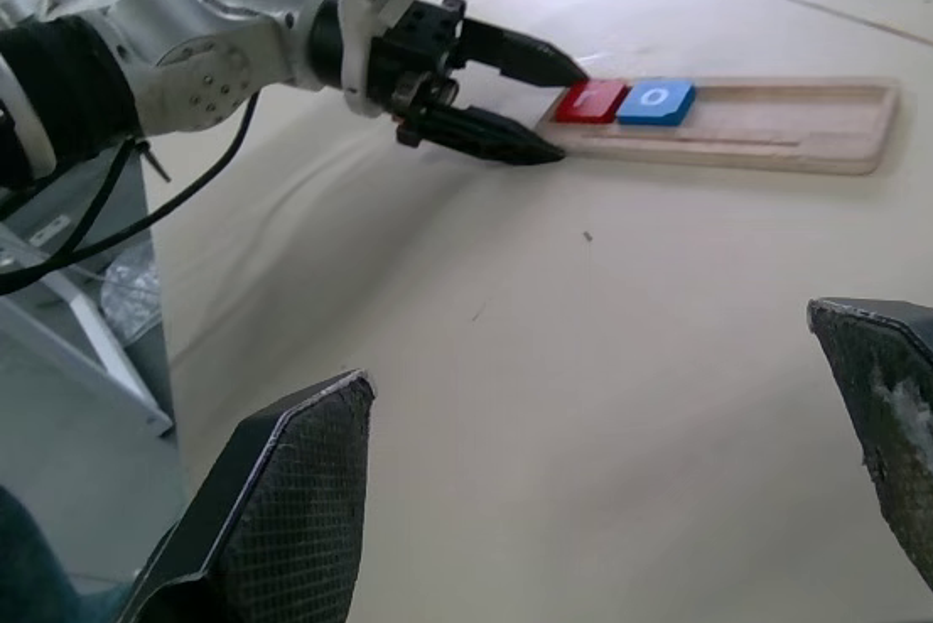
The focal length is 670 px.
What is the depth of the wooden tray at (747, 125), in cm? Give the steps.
Physical span ≈ 16.5 cm
Endpoints: (539, 125), (889, 125)
Span in pixels = 889 - 539 = 350 px
Depth = focal length · physical span / span in pixels = 670 · 16.5 / 350 = 31.6 cm
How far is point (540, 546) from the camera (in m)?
0.204
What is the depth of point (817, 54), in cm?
31.9
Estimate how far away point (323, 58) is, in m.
0.338
